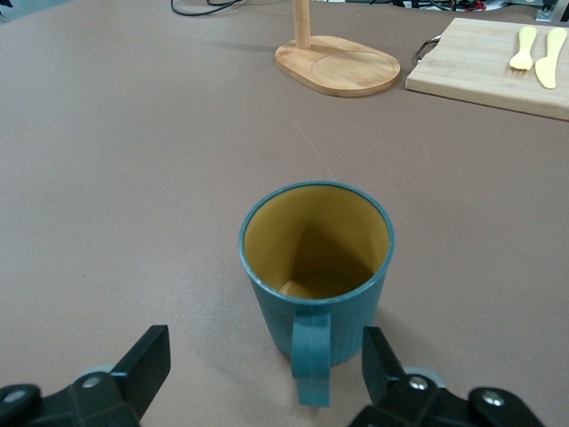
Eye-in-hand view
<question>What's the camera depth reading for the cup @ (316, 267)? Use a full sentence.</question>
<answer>Seen from the camera, the cup @ (316, 267) lies at a depth of 27.3 centimeters.</answer>
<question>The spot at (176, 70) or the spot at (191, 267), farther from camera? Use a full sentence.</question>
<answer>As for the spot at (176, 70) and the spot at (191, 267), the farther away is the spot at (176, 70).</answer>
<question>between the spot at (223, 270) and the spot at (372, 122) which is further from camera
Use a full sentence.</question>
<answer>Measured from the camera, the farther of the spot at (223, 270) and the spot at (372, 122) is the spot at (372, 122).</answer>
